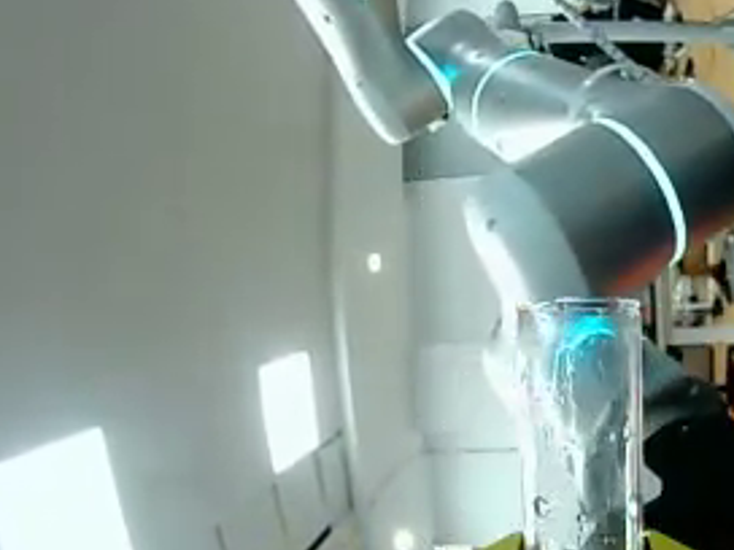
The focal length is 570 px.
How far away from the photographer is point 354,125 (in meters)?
4.410

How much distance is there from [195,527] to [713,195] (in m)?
2.555

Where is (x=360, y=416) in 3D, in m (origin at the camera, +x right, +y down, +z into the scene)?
(-0.078, 1.029, 4.182)

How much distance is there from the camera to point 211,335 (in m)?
2.727

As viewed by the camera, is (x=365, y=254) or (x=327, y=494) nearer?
(x=327, y=494)

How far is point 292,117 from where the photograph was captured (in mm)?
3637

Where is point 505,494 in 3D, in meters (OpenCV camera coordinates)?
(1.270, 2.148, 5.189)

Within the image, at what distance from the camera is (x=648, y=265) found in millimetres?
283

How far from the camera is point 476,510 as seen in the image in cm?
531.5

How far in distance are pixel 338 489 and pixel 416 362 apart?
1.890 meters

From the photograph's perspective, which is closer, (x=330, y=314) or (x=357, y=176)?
(x=330, y=314)

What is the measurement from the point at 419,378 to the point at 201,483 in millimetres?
3260

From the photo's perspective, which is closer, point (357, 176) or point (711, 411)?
point (711, 411)

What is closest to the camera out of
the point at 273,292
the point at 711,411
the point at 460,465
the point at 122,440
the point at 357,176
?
the point at 711,411

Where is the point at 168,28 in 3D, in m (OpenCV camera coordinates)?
(-0.999, -1.096, 2.367)

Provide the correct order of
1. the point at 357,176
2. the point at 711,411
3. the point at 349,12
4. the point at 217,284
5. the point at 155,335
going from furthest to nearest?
the point at 357,176, the point at 217,284, the point at 155,335, the point at 349,12, the point at 711,411

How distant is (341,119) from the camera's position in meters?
4.169

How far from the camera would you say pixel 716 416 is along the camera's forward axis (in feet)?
0.769

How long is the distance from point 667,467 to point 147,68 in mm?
2549

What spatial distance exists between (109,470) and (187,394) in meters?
0.671

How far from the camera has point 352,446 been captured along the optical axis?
3.962 m

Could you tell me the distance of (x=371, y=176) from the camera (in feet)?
15.526

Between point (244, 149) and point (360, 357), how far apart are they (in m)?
1.869
